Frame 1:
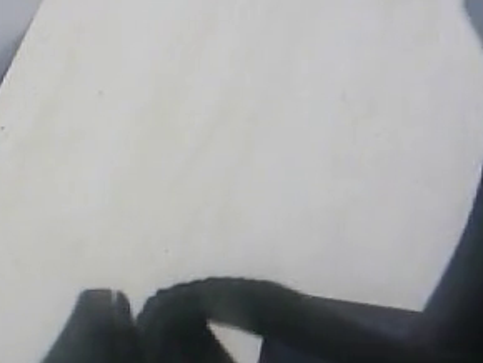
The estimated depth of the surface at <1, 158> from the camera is four hundred ninety-nine millimetres.
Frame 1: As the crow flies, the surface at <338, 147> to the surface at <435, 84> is fifty-four millimetres.
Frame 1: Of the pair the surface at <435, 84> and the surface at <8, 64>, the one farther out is the surface at <8, 64>.
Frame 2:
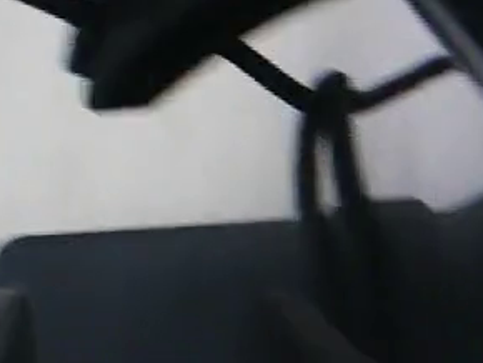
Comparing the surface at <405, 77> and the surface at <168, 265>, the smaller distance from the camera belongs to the surface at <168, 265>.
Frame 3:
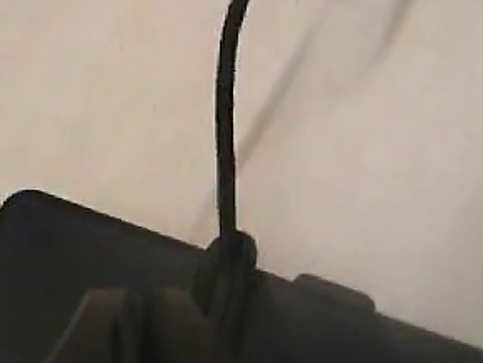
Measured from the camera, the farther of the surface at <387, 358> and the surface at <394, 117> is the surface at <394, 117>.
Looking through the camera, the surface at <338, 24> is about four hundred thirty-three millimetres away.
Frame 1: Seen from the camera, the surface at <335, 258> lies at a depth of three hundred seventy-nine millimetres.
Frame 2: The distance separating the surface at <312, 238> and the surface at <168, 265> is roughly forty-seven millimetres.
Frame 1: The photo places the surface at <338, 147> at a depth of four hundred eight millimetres.
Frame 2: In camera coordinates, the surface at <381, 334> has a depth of two hundred forty-six millimetres.
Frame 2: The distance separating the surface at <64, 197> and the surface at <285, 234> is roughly one hundred thirty-seven millimetres.
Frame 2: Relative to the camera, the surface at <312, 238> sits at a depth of two hundred sixty-two millimetres.
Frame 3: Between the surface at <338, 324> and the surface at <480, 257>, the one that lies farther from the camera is the surface at <480, 257>.
